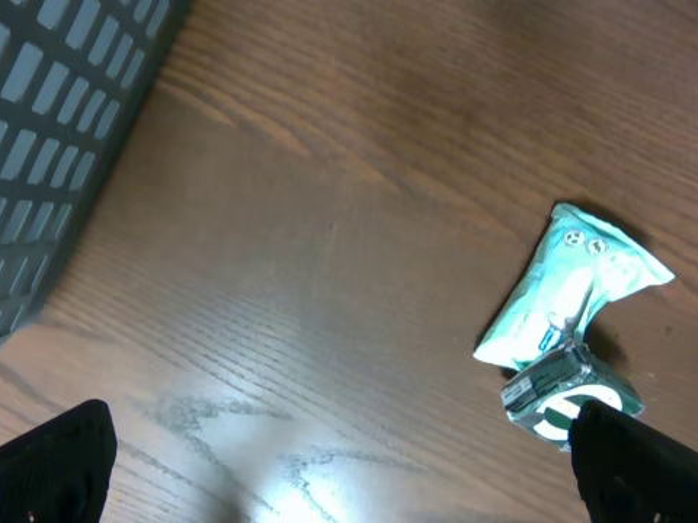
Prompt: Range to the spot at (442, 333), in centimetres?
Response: 34.3 centimetres

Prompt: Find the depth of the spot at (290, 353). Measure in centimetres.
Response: 34.2 centimetres

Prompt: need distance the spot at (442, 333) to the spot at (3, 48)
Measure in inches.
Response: 11.5 inches

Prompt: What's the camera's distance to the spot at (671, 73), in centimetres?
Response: 34.0 centimetres

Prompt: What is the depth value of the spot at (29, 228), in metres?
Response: 0.261 metres

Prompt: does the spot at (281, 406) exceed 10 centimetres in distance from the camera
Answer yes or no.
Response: yes

